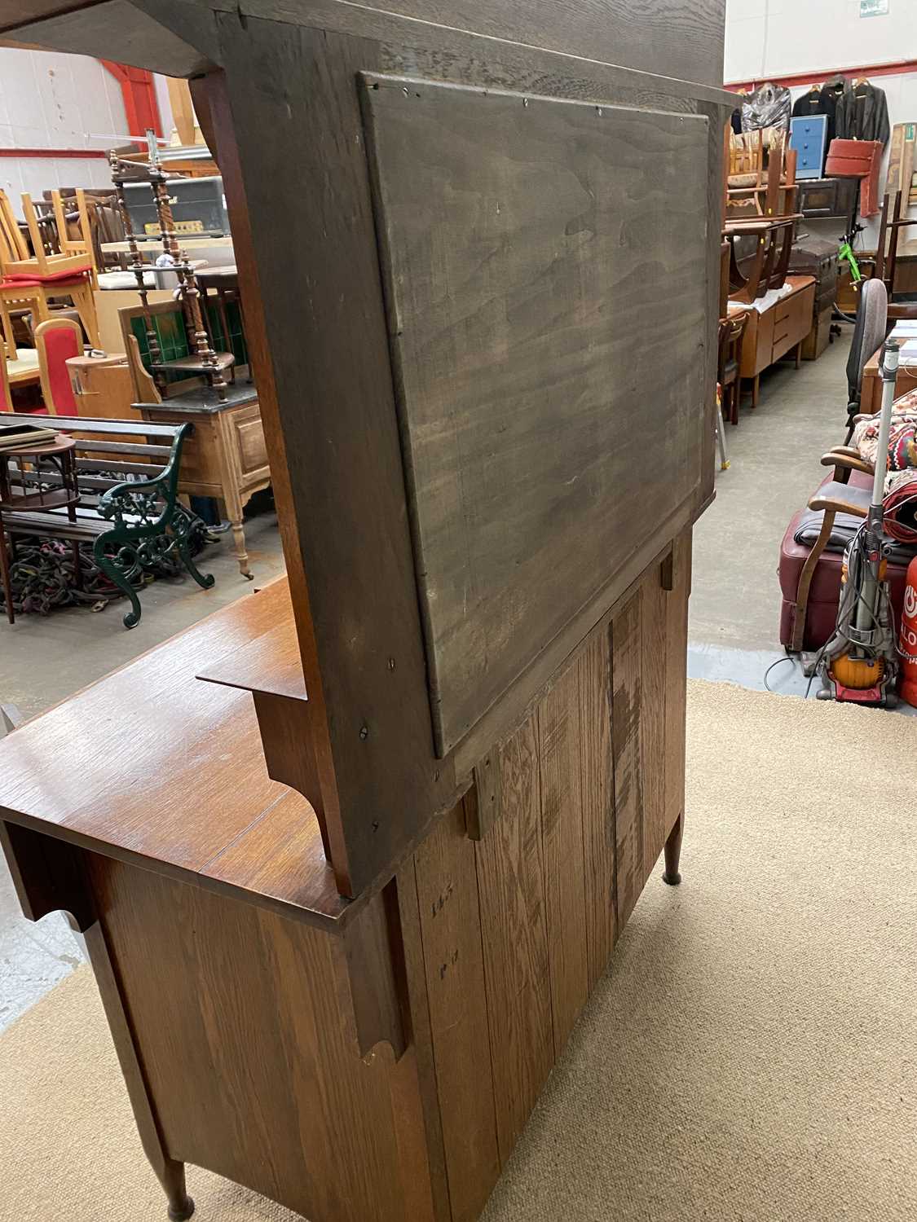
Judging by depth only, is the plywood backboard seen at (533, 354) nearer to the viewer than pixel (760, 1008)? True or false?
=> True
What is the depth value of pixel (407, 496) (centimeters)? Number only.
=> 130.5
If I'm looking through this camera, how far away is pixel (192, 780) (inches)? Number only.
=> 62.1
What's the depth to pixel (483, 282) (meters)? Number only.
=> 1.352
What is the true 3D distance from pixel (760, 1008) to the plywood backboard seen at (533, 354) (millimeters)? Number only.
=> 1176
